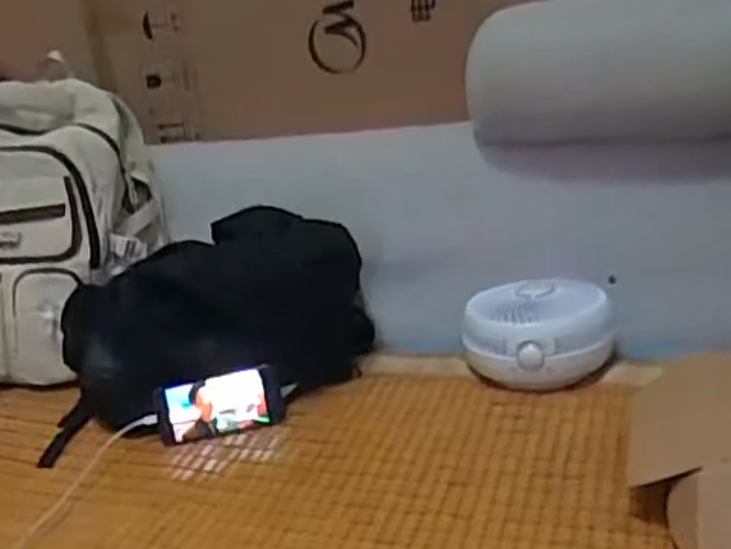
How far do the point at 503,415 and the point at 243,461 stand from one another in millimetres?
335

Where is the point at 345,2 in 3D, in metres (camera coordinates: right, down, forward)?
(-0.035, -0.429, 1.421)

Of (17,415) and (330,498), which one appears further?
(17,415)

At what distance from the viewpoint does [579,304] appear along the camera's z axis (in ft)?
3.700

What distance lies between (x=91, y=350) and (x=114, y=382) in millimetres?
54

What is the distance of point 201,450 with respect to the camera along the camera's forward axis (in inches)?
42.80

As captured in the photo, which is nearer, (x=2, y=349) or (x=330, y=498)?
(x=330, y=498)

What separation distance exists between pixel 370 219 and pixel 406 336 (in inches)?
8.20

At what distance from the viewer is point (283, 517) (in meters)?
0.943

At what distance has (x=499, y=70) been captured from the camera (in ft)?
3.865

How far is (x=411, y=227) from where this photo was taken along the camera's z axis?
1.298 metres

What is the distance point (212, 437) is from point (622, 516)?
0.518 meters

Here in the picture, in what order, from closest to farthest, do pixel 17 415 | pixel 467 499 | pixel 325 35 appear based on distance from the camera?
pixel 467 499
pixel 17 415
pixel 325 35

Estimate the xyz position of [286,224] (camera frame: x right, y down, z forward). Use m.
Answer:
(-0.117, -0.069, 1.256)

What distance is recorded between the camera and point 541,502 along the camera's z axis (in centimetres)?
91.6

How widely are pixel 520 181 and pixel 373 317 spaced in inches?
11.84

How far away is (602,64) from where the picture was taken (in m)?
1.191

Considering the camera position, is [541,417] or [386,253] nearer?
[541,417]

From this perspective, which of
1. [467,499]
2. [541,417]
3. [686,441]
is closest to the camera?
[686,441]

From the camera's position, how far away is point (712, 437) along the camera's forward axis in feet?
2.644

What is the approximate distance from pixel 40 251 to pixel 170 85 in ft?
1.495

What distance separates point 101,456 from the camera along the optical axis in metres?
1.098

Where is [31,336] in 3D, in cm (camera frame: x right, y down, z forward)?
(-50.6, 9.7, 126.4)
